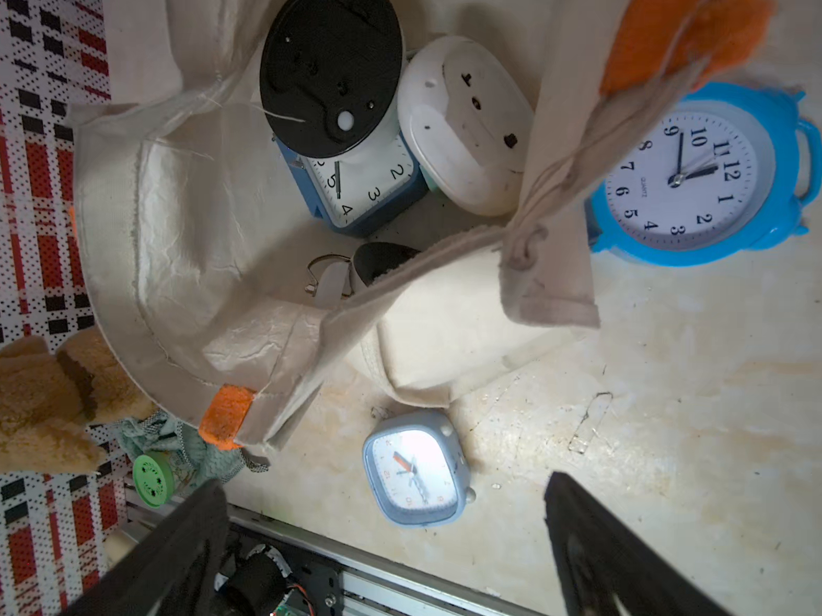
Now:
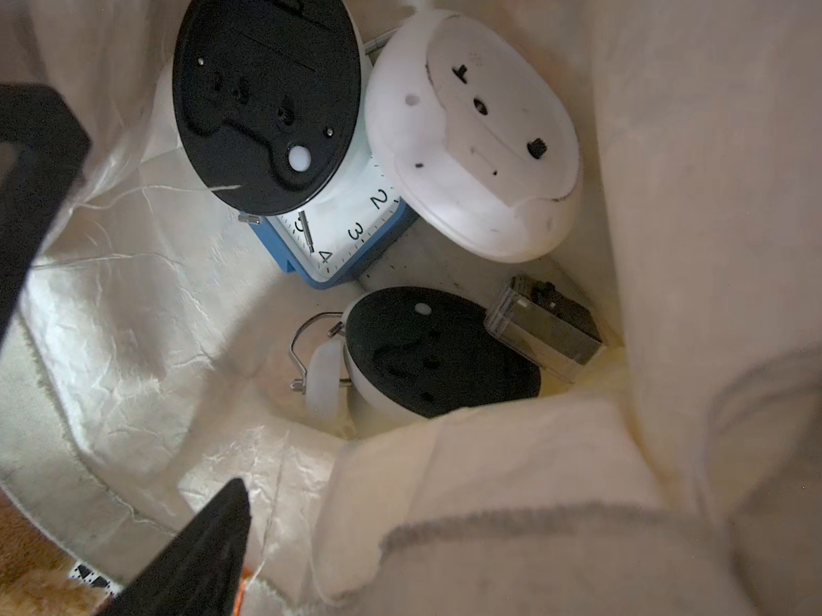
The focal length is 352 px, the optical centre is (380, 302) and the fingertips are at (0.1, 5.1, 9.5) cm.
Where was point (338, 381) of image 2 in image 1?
[341, 292]
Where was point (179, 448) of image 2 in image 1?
[205, 327]
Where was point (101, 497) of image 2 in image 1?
[147, 338]
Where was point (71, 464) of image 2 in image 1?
[132, 305]
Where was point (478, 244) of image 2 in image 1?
[457, 192]
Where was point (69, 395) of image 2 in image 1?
[145, 251]
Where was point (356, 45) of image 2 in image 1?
[401, 50]
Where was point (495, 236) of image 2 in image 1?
[469, 187]
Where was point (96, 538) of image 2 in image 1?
[140, 363]
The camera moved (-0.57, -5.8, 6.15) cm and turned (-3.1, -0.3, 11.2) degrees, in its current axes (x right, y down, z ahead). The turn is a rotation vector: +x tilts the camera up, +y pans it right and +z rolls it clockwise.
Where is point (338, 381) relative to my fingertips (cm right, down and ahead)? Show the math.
Match in image 1: (341, 292)
Lens distortion: small
With the camera's turn undone = (341, 292) rotated by (3.1, 0.3, -11.2) degrees = (340, 281)
Disparity in y = 281 − 381 = -100 px
Pixels from centre = 281 − 302 = -21 px
Depth = (focal length × move down − pixels from centre × move ahead) ÷ disparity = (352 × (-5.8) − (-21) × 6.15) ÷ (-100) = (-2041.6 − (-129.15)) ÷ (-100) = -1912.45 ÷ (-100) = 19.1 cm
Right of the camera ≈ -2.3 cm
Down from the camera ≈ 4.0 cm
From the fingertips = (right, down, depth) − fingertips = (-2.3, 4.0, 19.1) − (0.1, 5.1, 9.5) = (-2.4, -1.1, 9.6) cm
Between the fingers? no
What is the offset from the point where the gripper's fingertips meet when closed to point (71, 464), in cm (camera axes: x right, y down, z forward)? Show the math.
Match in image 1: (132, 305)
Lens distortion: small, but non-square pixels can throw off triangulation
Depth ≈ 19.5 cm
Right of the camera ≈ -17.2 cm
Down from the camera ≈ 8.4 cm
From the fingertips = (right, down, depth) − fingertips = (-17.2, 8.4, 19.5) − (0.1, 5.1, 9.5) = (-17.3, 3.3, 10.0) cm
Between the fingers? no
